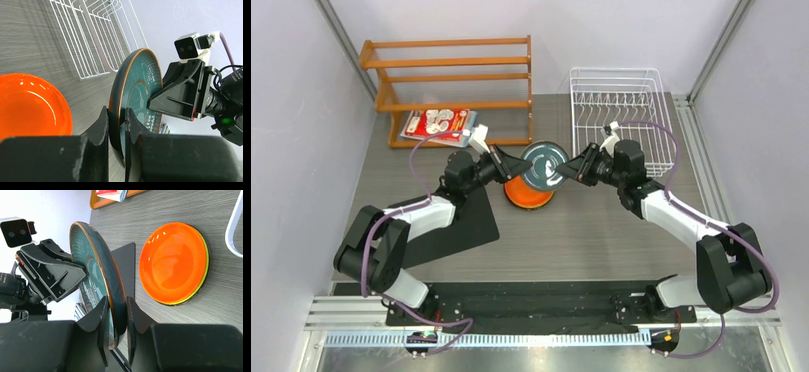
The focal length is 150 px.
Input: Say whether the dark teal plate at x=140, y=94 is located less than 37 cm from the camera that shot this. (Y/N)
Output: Y.
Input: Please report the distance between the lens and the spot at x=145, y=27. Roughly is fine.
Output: About 72 cm.
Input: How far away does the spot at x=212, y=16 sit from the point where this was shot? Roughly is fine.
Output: About 60 cm.
